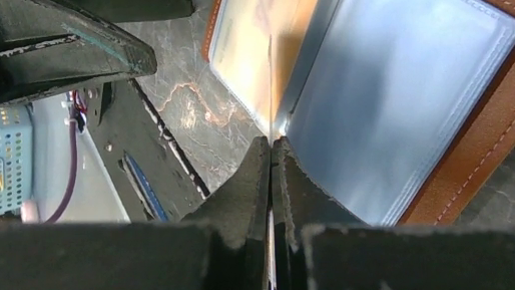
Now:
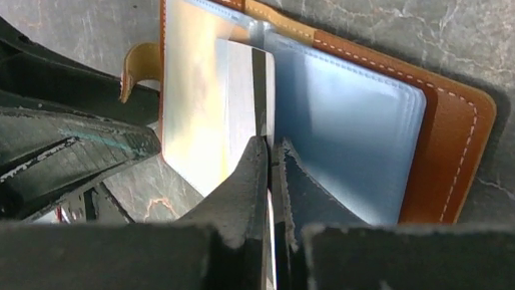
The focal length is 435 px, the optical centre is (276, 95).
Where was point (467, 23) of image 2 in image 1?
out of view
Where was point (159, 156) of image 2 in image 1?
[197, 39]
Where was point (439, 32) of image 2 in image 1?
out of view
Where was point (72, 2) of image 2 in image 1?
out of view
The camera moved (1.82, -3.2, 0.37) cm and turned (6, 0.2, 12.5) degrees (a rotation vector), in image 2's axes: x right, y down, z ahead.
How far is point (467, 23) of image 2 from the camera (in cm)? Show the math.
In image 1: out of view, so can't triangulate
Depth ≈ 10.6 cm
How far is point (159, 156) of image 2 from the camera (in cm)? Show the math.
In image 1: (197, 39)
Lens distortion: small
Without the rotation = (197, 39) rotated by (-6, -0.2, -12.5) degrees = (191, 103)
Parallax in y = 103 - 156 = -53 px
Pixels from centre = 103 - 95 = 8 px
Depth = (focal length · move down - pixels from centre · move ahead) / parallax = (435 · (-3.2) - 8 · 0.37) / (-53) = (-1392 - 2.96) / (-53) = -1394.96 / (-53) = 26.3 cm
